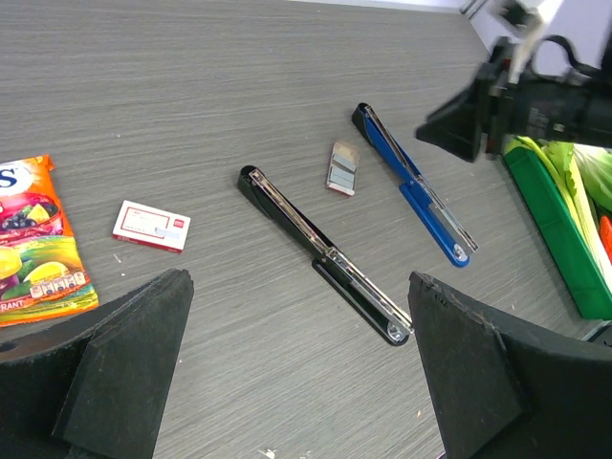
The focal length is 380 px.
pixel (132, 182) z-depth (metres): 0.41
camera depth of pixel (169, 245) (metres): 0.38
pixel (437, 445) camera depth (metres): 0.44
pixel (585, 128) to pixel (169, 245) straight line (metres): 0.40
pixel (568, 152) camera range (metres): 0.62
